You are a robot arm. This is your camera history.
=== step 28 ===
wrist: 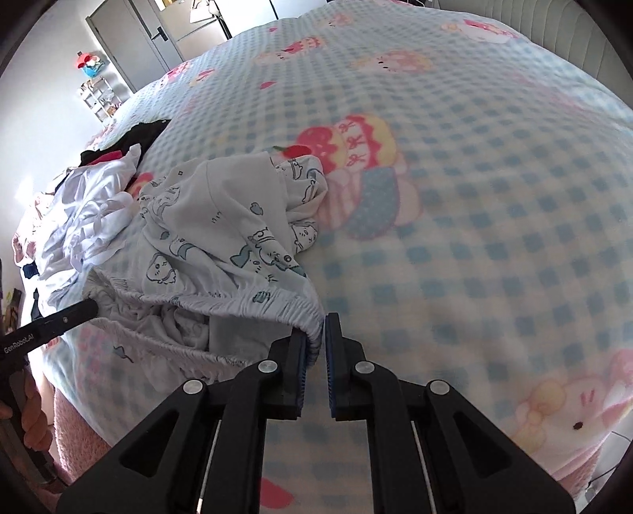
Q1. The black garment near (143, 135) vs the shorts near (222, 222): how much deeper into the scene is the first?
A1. 32.5 cm

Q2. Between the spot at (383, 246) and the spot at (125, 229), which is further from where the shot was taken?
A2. the spot at (125, 229)

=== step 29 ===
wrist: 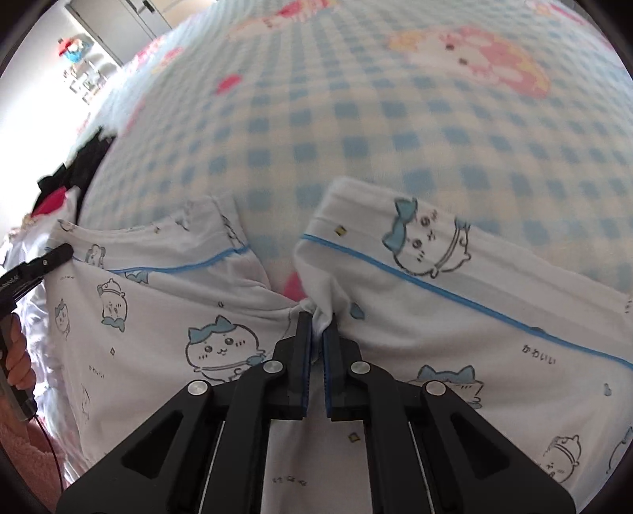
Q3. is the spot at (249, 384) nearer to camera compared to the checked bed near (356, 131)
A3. yes

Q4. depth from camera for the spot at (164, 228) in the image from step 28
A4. 15.0 cm

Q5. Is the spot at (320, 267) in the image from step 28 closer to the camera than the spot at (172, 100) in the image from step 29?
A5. yes

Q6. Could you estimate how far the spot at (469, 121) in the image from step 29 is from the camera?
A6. 11.5 cm

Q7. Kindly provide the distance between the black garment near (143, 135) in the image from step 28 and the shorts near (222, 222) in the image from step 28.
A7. 59.6 cm

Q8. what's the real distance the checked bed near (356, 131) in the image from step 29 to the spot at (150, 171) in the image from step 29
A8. 20.0 cm

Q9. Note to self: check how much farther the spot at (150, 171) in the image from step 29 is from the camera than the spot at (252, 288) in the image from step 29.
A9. 7.7 cm

